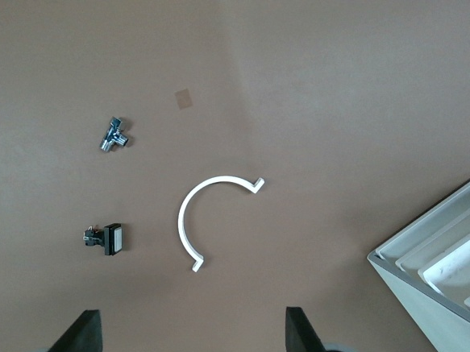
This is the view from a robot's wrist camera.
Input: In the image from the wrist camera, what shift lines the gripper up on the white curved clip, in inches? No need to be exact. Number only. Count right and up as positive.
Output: +3, +2
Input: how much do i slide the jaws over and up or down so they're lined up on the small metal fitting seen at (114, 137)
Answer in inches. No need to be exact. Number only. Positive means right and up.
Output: -6, +5
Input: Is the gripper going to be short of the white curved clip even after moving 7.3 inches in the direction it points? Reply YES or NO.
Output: YES
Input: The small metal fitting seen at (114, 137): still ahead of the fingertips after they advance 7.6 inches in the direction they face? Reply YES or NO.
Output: YES
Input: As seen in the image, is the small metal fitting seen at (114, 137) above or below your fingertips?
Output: above
